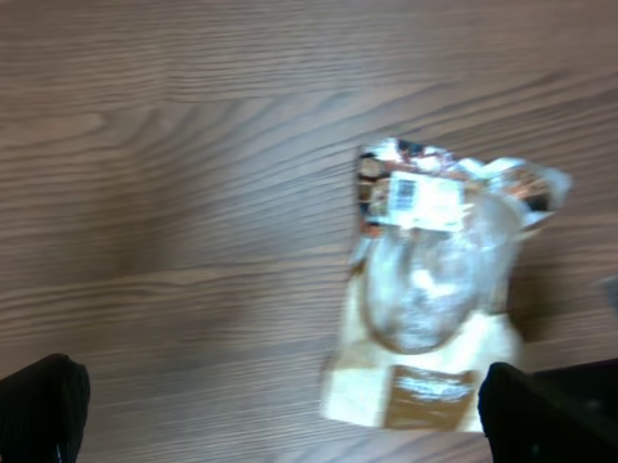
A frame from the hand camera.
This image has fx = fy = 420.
Question: Does the gap between the lens and the surface at <448, 374> exceed 20 cm? (Y/N)
Answer: Y

Question: Nearer to camera: the surface at <168, 377>, or the surface at <586, 265>?
Answer: The surface at <168, 377> is closer to the camera.

Question: How far away from the viewer does the surface at <383, 144> sit, in cm?
Answer: The depth is 33.4 cm.

Question: If I'm looking through this camera, how far away is the surface at <146, 54>, in cm?
Answer: It's about 29.8 cm away.

Question: 15 cm — is the surface at <438, 224> closer than that to the camera? (Y/N)
Answer: N

Question: What's the depth of the surface at <600, 106> in this frame, in cm?
Answer: The depth is 36.8 cm.

